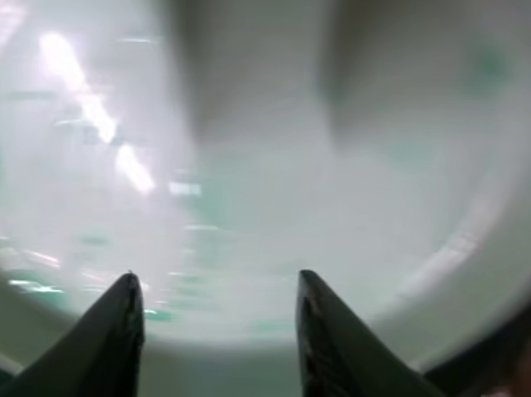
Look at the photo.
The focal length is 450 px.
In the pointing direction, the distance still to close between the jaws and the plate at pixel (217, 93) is 1.8 inches.
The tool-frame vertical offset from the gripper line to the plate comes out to 1.3 inches up.
